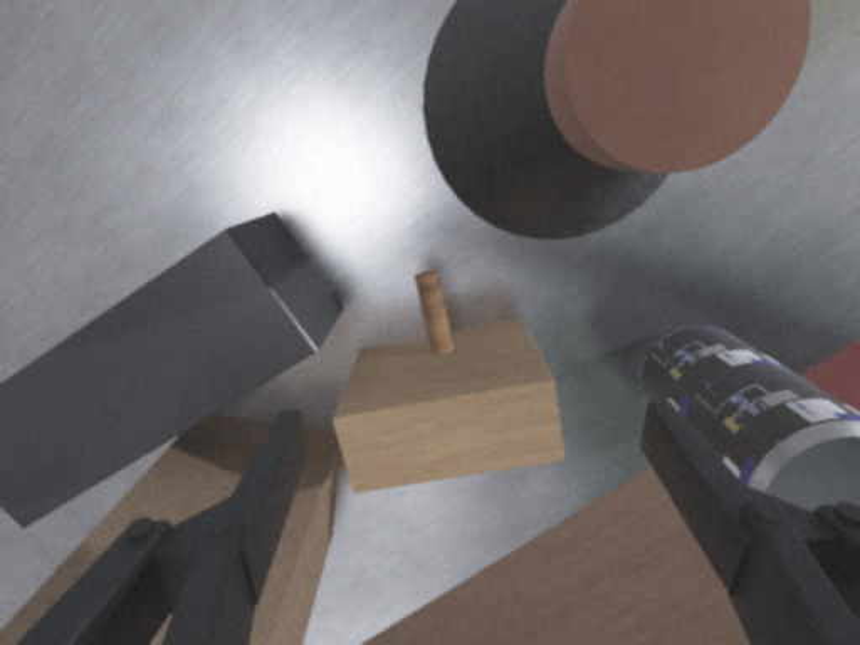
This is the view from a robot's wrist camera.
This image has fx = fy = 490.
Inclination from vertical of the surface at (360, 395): 0°
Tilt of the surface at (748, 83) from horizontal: 0°
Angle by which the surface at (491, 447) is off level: 0°
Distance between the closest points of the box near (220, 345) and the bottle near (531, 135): 0.093 m
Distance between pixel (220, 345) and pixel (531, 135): 0.192 m
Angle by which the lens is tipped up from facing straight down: 19°
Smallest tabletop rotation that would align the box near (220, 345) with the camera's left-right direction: 32°
